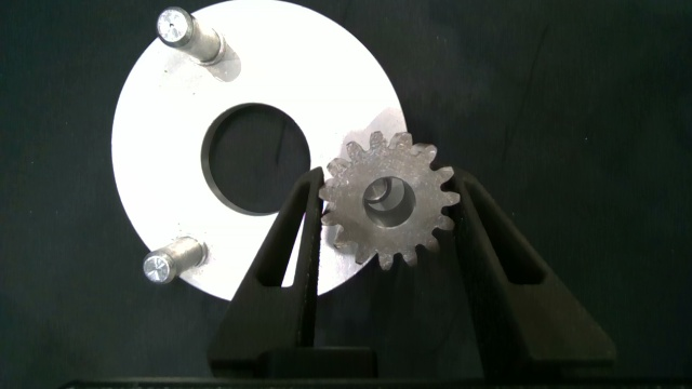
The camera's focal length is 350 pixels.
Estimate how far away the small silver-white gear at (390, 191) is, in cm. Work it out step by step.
True span ~ 3.6 cm
Edges: (376, 252), (404, 133)
Span in the image = sqrt((404 - 376)**2 + (252 - 133)**2) = 122 px
Depth = focal length * true span / span in the image = 350 * 3.6 / 122 = 10.3 cm
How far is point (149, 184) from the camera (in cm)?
16.5
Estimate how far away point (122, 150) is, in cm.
16.3
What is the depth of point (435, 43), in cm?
15.1
